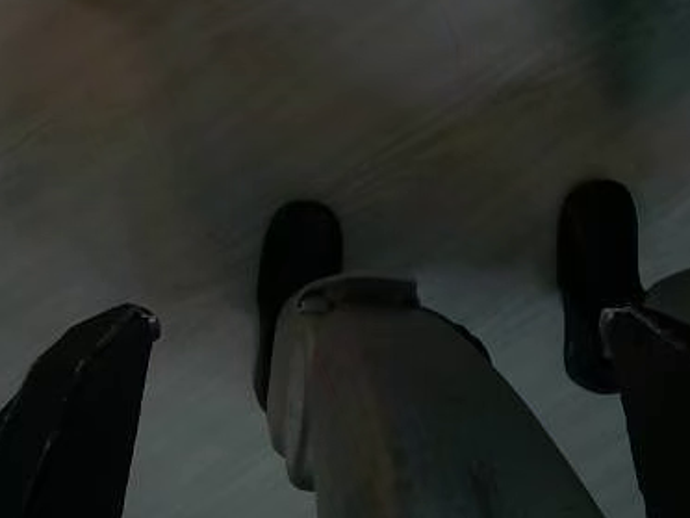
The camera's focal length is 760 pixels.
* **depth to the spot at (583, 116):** 0.65 metres
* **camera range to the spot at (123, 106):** 0.60 metres
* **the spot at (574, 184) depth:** 0.66 metres
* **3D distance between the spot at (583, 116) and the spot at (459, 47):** 0.12 metres
